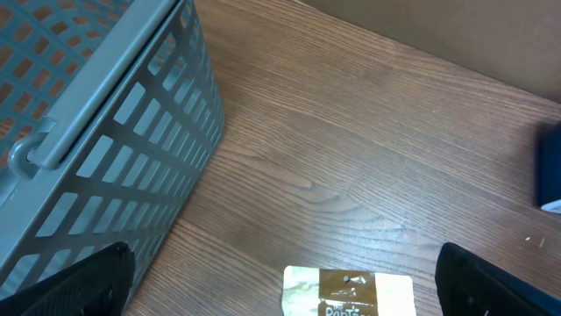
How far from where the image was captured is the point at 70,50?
371 mm

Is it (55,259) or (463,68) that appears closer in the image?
(55,259)

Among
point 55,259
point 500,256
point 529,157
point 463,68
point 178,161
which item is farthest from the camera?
point 463,68

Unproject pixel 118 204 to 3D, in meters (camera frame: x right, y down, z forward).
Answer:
(-0.118, 0.033, 0.205)

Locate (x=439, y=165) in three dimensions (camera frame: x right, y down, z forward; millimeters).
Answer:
(215, 9, 386)

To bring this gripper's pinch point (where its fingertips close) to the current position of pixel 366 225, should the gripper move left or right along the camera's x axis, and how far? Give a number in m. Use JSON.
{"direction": "right", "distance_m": 0.112}

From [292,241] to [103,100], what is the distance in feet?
0.950

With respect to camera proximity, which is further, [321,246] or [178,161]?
[321,246]

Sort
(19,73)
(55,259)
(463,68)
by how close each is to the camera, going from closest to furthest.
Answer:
1. (55,259)
2. (19,73)
3. (463,68)

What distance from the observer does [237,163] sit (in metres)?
0.399

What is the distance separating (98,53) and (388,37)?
0.422 m

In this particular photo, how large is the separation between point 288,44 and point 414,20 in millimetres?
182

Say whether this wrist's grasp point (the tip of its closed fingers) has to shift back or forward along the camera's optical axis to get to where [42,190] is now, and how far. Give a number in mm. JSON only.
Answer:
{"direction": "forward", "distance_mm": 28}

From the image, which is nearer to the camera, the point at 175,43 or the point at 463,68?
the point at 175,43

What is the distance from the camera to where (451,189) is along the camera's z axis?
14.86 inches

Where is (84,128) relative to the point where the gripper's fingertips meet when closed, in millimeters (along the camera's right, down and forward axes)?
(-88, -47, 32)

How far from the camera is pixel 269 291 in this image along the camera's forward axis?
35.5 centimetres

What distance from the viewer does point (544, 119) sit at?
0.395 metres

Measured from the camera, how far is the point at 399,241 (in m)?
0.364

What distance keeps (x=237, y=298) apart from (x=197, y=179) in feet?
0.530

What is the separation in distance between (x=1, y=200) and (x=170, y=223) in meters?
0.198

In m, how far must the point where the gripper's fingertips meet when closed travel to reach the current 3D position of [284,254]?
0.285

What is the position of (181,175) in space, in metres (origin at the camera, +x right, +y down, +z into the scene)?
(-0.108, 0.017, 0.304)

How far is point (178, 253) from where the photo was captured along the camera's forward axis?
37.2 centimetres

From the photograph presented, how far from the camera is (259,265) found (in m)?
0.364

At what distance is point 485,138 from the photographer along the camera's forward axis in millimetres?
393

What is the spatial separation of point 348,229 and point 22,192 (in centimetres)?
32.7
